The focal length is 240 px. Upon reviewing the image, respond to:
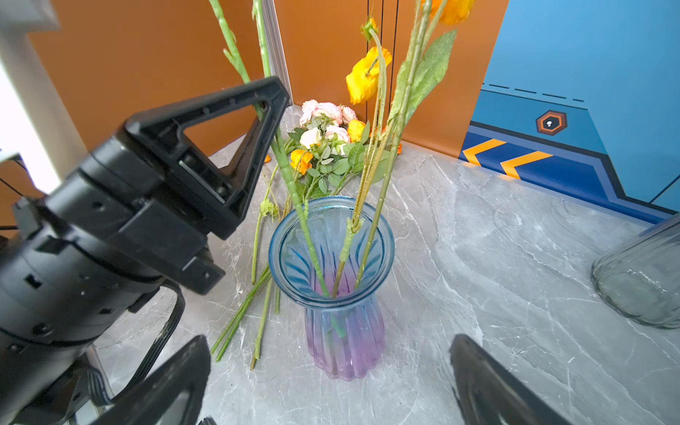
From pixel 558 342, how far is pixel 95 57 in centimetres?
92.7

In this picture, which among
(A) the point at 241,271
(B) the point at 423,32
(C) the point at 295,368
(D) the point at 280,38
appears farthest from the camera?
(D) the point at 280,38

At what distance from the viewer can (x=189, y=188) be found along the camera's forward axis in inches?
4.17

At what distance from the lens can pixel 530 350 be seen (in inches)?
13.31

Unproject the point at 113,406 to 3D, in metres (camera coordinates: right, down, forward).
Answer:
(-0.059, 0.047, 0.062)

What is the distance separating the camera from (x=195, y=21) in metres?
0.584

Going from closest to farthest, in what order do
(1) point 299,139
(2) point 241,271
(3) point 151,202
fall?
(3) point 151,202, (2) point 241,271, (1) point 299,139

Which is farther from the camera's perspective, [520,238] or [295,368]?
[520,238]

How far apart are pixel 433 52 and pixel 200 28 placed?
0.694 meters

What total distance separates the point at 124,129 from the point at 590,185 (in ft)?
2.302

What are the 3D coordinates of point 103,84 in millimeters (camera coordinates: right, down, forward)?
(-512, -259, 497)

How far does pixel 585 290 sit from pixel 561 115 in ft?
0.943

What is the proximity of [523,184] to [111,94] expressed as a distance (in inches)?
36.04

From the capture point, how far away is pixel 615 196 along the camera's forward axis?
1.587ft

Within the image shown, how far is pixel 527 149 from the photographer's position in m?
0.527

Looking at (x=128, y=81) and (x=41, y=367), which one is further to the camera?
(x=128, y=81)

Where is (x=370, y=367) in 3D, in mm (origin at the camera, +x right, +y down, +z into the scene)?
(38, 189, 325)

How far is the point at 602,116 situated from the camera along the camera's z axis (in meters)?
0.430

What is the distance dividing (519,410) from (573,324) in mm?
414

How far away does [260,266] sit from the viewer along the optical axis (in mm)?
444

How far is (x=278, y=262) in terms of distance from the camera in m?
0.194

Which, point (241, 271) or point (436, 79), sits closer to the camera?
point (436, 79)

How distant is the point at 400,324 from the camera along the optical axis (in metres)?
0.366
